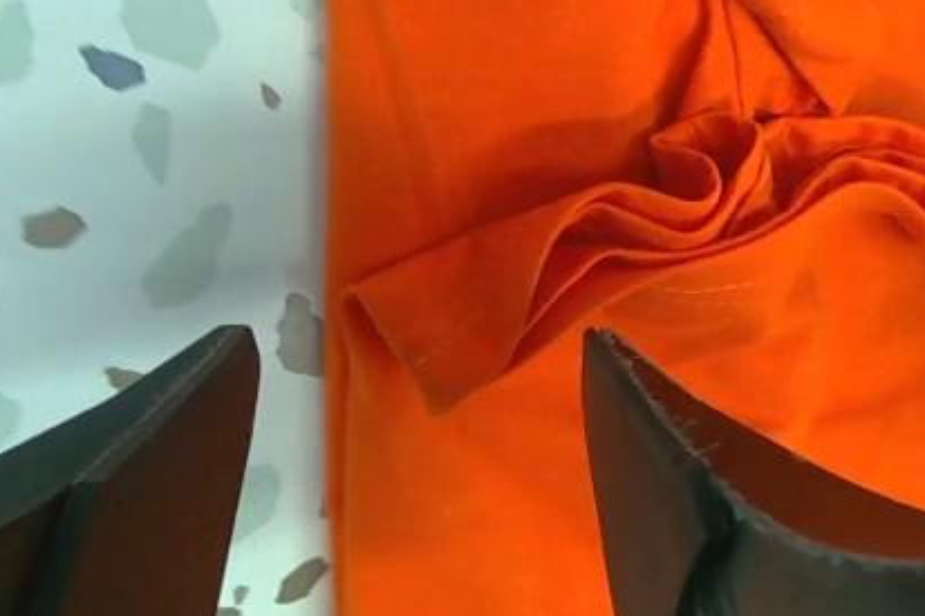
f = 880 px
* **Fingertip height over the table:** 4.2cm
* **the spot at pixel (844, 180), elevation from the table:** 3.2cm
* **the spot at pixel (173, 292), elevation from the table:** 0.0cm
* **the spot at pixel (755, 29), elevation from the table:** 2.3cm
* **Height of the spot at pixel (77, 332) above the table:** 0.0cm
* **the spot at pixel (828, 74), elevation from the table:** 2.6cm
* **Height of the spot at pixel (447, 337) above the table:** 3.0cm
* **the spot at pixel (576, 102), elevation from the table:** 1.6cm
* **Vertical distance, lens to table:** 16.8cm
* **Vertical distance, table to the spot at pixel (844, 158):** 3.0cm
